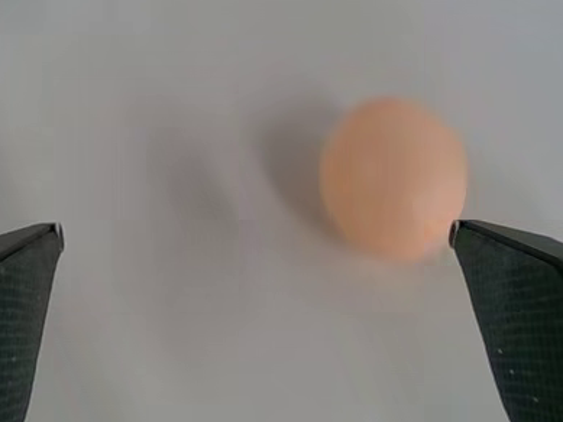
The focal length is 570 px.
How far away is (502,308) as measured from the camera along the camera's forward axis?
3.52 inches

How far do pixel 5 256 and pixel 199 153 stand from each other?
0.125 m

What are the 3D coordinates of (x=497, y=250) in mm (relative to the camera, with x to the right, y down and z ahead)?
(33, 6, 92)

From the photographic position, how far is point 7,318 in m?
0.076

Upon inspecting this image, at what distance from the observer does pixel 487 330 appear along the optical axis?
0.095 meters

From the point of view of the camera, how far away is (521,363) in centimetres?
8.4

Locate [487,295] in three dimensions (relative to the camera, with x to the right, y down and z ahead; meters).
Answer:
(0.033, 0.014, 0.095)

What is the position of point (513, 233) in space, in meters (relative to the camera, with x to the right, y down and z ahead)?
(0.036, 0.004, 0.094)

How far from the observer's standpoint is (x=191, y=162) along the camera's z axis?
19.6 cm

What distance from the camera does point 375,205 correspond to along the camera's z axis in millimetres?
180

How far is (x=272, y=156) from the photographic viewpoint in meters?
0.200

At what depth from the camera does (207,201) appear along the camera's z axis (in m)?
0.188

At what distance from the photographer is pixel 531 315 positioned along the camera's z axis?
8.1cm
